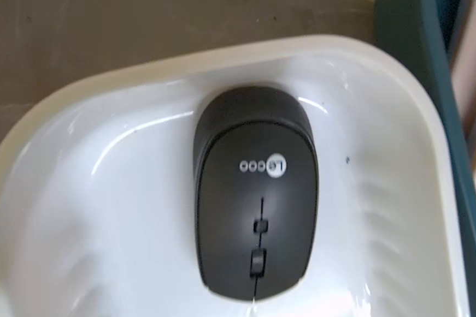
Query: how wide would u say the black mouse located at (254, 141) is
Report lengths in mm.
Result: 55
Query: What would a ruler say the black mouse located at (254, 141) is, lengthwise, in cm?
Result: 9.6
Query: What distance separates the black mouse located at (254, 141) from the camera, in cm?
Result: 15.9
